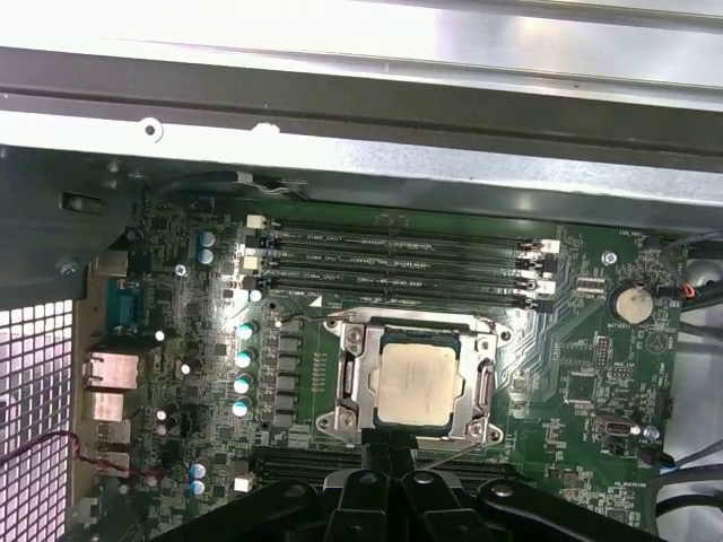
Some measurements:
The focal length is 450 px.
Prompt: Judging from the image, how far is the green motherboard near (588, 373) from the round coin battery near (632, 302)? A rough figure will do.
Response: Around 0.05 m.

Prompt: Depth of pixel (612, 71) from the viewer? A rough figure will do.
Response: About 0.26 m from the camera.

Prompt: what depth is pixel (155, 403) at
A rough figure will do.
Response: It's roughly 0.25 m from the lens.

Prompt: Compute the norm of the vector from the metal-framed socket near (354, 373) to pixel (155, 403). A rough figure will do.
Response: 0.11 m

